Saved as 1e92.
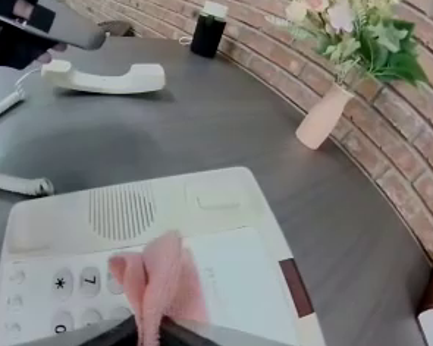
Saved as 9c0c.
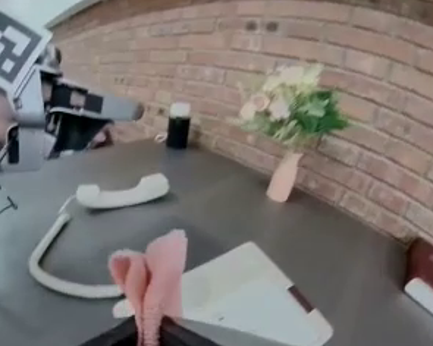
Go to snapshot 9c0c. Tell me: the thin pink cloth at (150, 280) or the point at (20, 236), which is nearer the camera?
the thin pink cloth at (150, 280)

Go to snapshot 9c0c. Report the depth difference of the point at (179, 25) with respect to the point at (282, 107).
34.6 cm

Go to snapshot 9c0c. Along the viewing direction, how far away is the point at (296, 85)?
45.3 cm

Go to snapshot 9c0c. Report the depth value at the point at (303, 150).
69.6 cm

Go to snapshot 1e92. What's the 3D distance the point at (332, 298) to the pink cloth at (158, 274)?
23.0 cm

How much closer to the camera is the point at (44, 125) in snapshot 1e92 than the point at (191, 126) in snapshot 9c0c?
69.2 cm

